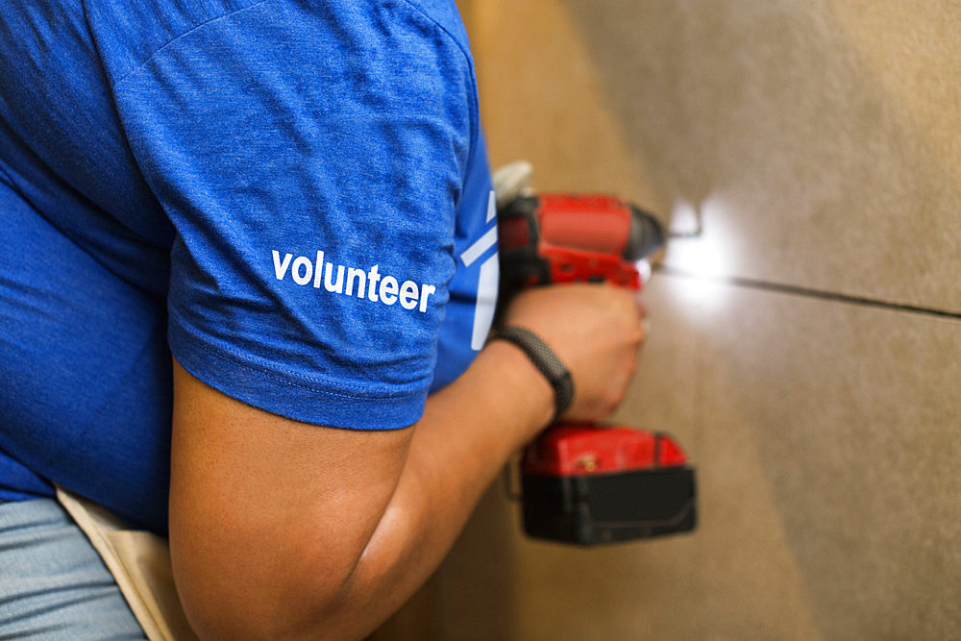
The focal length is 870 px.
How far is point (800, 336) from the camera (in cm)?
56.5
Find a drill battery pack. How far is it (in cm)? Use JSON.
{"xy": [605, 485], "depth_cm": 53.6}
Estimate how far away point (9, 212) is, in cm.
37.3
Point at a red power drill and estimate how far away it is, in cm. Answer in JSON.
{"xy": [590, 454], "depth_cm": 54.6}
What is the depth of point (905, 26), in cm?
46.6
